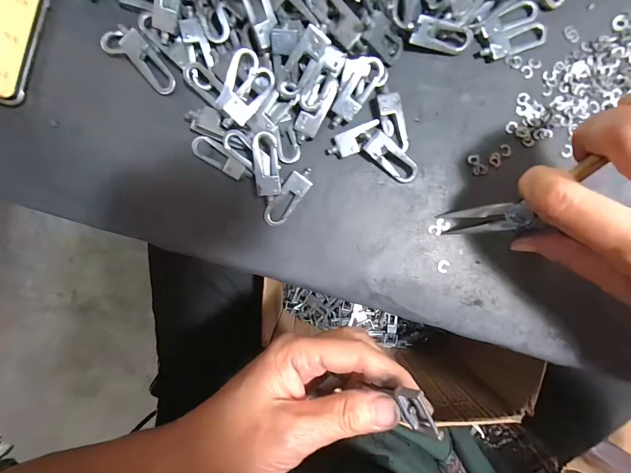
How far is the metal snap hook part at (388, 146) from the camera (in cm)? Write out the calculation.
Edges: (369, 137), (414, 178)
Real size ≈ 3.9 cm
Size in pixels = √((414 - 369)² + (178 - 137)²) = 61 px
Focal length ≈ 290 px
Distance = focal length · real size / size in pixels = 290 · 3.9 / 61 = 18.5 cm
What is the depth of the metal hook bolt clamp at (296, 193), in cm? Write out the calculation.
Edges: (309, 168), (267, 224)
Real size ≈ 4.6 cm
Size in pixels = √((309 - 267)² + (224 - 168)²) = 70 px
Distance = focal length · real size / size in pixels = 290 · 4.6 / 70 = 19.1 cm
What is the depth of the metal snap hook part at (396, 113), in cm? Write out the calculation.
Edges: (392, 92), (404, 152)
Real size ≈ 3.9 cm
Size in pixels = √((404 - 392)² + (152 - 92)²) = 61 px
Distance = focal length · real size / size in pixels = 290 · 3.9 / 61 = 18.5 cm
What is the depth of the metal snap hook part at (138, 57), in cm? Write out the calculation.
Edges: (104, 33), (175, 88)
Real size ≈ 5.7 cm
Size in pixels = √((175 - 104)² + (88 - 33)²) = 90 px
Distance = focal length · real size / size in pixels = 290 · 5.7 / 90 = 18.4 cm
